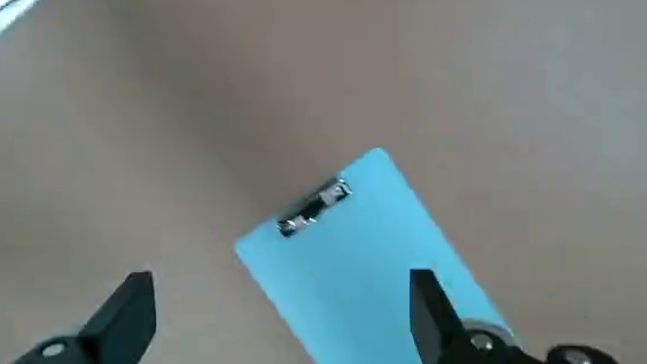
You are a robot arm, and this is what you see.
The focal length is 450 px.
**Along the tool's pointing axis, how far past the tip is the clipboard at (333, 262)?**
Approximately 0.372 m.

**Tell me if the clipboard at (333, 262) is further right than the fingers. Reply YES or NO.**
YES.

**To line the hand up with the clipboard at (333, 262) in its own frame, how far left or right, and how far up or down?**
Right 0.036 m, then down 0.167 m.

